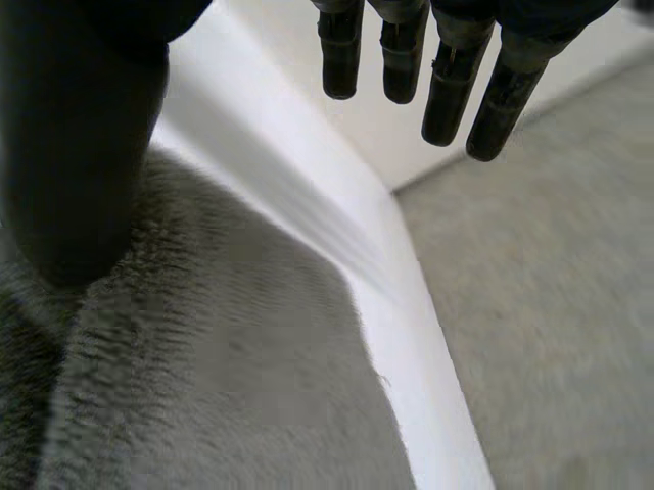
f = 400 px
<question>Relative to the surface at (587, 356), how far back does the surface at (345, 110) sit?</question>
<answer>The surface at (345, 110) is 16.6 cm farther back.</answer>
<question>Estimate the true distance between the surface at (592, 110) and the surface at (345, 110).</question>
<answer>Looks like 45.8 cm.</answer>
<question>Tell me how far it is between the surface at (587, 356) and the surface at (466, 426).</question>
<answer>I get 19.8 cm.</answer>
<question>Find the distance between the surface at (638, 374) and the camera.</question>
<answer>The depth is 52.7 cm.</answer>
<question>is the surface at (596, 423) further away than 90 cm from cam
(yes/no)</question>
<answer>No</answer>
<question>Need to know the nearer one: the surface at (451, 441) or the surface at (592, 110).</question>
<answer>The surface at (451, 441) sits closer.</answer>
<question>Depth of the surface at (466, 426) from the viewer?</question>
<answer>It's about 57.8 cm away.</answer>
